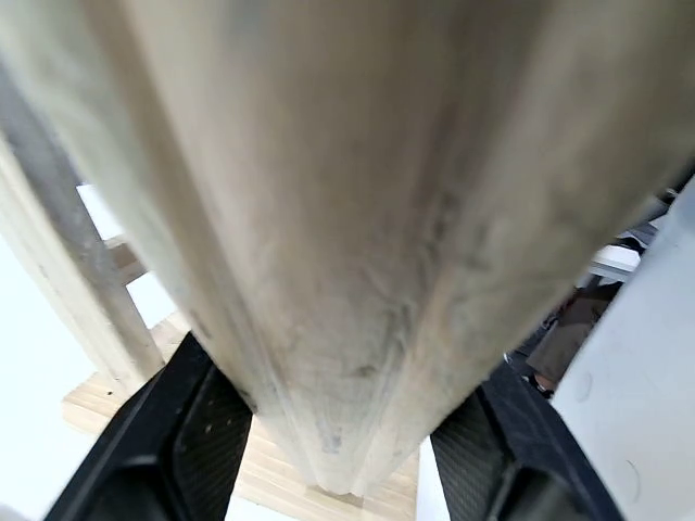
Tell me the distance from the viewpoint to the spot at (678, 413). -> 14.0 cm
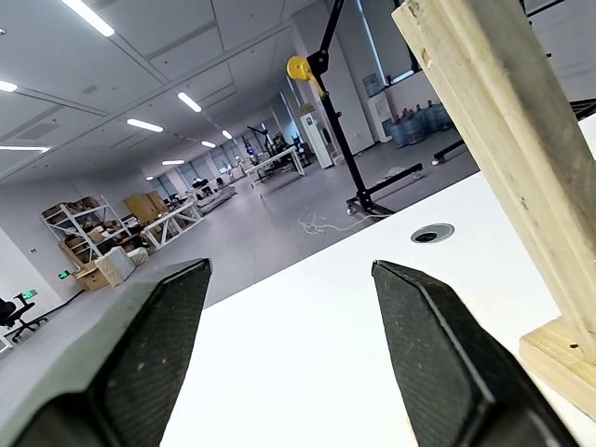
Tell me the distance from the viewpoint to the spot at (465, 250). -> 35.1 cm
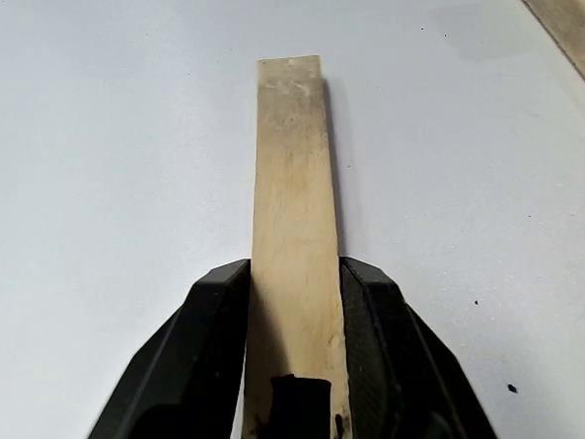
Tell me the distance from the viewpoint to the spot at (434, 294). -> 10.0 cm
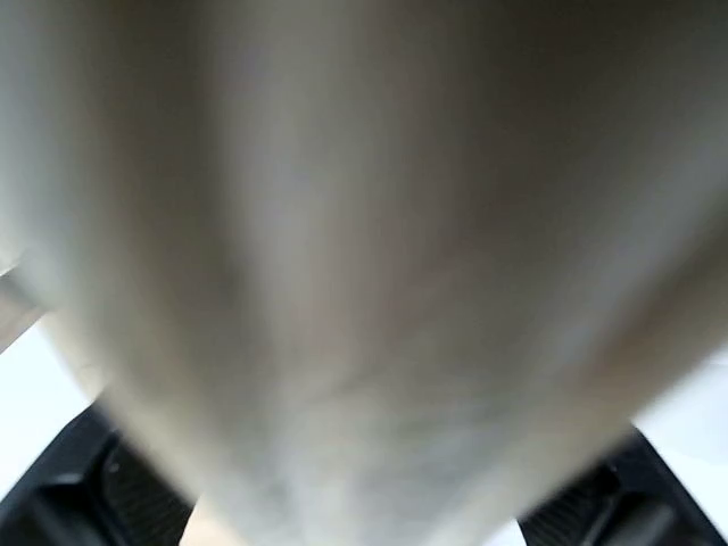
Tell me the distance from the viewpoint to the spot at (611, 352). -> 12.7 cm
